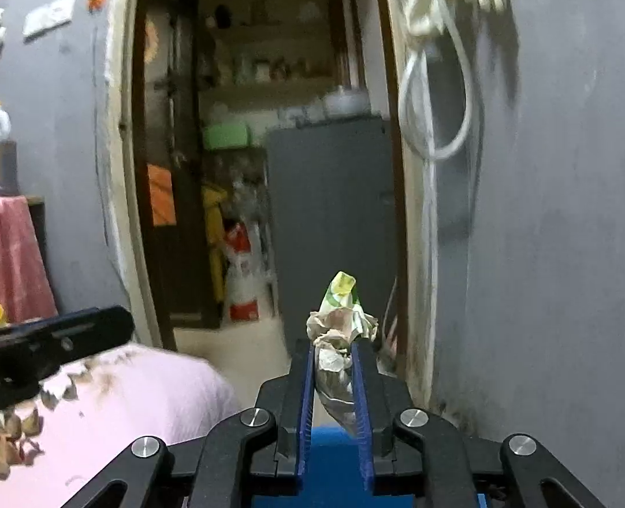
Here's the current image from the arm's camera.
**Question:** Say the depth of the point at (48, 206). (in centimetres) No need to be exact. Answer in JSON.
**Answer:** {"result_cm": 70}

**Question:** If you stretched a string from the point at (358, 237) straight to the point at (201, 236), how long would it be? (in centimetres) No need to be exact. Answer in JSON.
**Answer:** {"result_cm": 77}

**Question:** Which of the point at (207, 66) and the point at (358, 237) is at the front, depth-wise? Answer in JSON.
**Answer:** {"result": "point at (358, 237)"}

